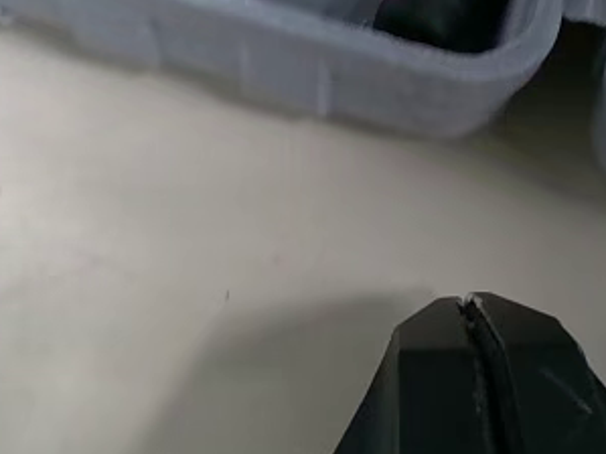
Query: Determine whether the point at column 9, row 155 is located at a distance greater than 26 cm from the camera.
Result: no
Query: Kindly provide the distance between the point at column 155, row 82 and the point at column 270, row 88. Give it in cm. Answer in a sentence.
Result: The point at column 155, row 82 and the point at column 270, row 88 sit about 1.7 cm from each other.
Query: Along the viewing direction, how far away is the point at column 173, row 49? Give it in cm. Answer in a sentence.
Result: The camera depth at the point at column 173, row 49 is 11.6 cm.
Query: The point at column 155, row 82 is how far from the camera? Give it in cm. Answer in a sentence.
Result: By my estimate, the point at column 155, row 82 is 12.0 cm from the camera.
